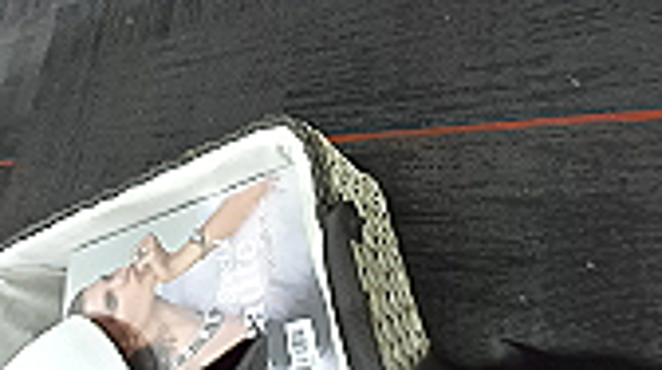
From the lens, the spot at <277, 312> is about 24cm away.
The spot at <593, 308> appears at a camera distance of 28cm.
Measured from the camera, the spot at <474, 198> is 34cm away.
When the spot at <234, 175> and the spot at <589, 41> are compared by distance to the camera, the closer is the spot at <234, 175>.
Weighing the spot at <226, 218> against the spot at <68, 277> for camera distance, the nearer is the spot at <226, 218>.
